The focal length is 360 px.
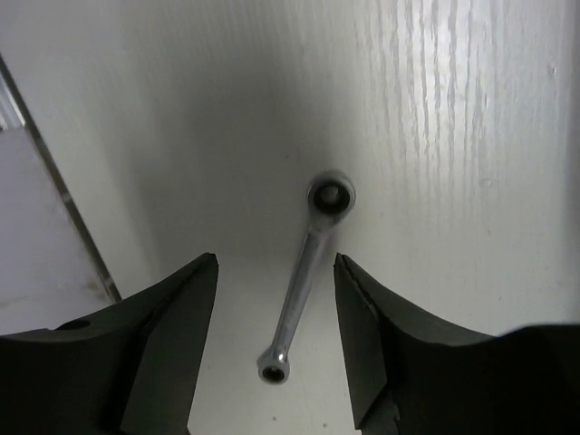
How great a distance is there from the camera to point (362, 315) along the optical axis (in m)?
0.097

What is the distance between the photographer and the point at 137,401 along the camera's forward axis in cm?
7.4

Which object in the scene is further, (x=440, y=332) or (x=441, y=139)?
(x=441, y=139)

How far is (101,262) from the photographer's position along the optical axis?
0.201 m

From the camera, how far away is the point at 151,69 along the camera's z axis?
0.501ft

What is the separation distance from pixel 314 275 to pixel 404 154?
76 millimetres

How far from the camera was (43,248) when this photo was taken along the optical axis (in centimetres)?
19.8

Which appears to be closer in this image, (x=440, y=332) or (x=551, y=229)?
(x=440, y=332)

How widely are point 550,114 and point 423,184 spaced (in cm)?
5.6

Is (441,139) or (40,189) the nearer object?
(441,139)

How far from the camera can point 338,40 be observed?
0.460 feet

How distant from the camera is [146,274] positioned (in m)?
0.201

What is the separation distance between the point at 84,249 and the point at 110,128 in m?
0.073

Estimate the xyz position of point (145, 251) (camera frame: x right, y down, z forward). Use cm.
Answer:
(-7.9, 1.6, 19.4)

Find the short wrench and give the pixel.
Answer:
(304,282)

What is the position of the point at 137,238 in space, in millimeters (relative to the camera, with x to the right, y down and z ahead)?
(-83, 9, 191)

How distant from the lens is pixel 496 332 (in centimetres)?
19.2

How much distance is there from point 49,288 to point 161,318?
168 millimetres
